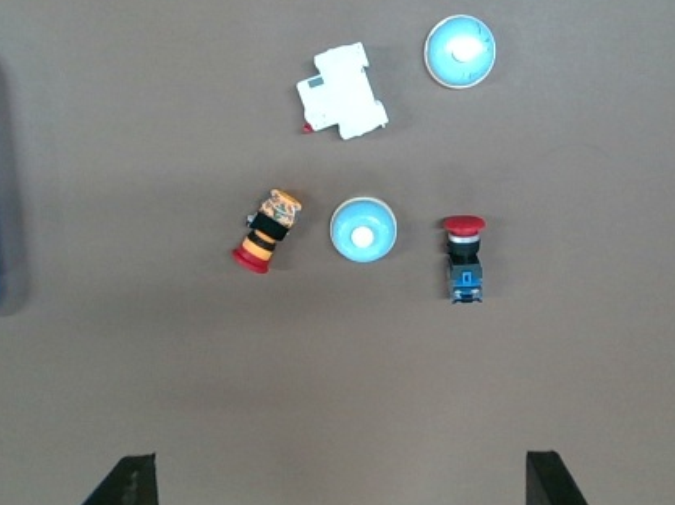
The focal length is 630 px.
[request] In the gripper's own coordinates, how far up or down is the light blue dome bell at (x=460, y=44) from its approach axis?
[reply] Up by 0.180 metres
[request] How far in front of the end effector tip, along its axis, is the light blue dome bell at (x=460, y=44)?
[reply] Around 0.394 metres
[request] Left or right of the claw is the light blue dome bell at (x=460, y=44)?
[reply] Right
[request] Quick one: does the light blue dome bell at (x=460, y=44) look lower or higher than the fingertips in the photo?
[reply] Higher
